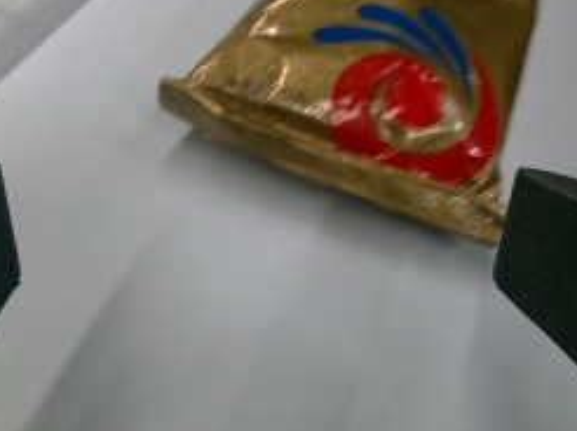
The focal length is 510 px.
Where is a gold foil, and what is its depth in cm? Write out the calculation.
Position in the image: (357, 83)
Edges: (230, 34), (517, 80)
Size in pixels = √((517 − 230)² + (80 − 34)²) = 291 px
Physical size ≈ 8.6 cm
Distance = focal length × physical size ÷ size in pixels = 510 × 8.6 ÷ 291 = 15.1 cm
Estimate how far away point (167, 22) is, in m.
0.188
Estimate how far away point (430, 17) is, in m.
0.149
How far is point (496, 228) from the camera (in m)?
0.130
